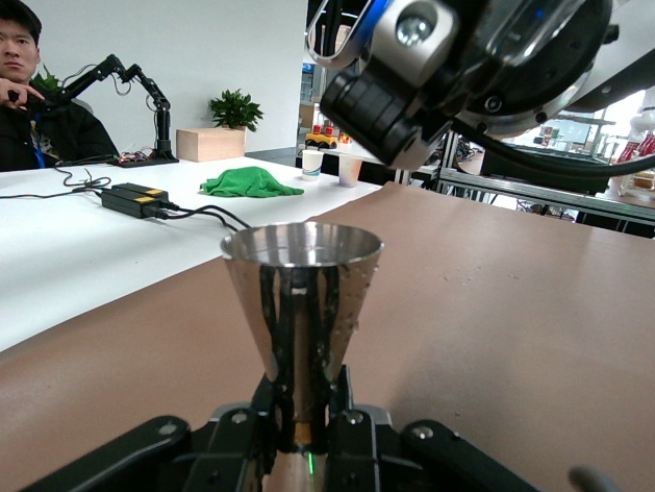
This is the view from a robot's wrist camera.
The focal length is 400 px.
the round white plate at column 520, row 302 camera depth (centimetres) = not in view
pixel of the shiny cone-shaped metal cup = column 301, row 276
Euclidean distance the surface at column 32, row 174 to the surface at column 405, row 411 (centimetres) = 101.1
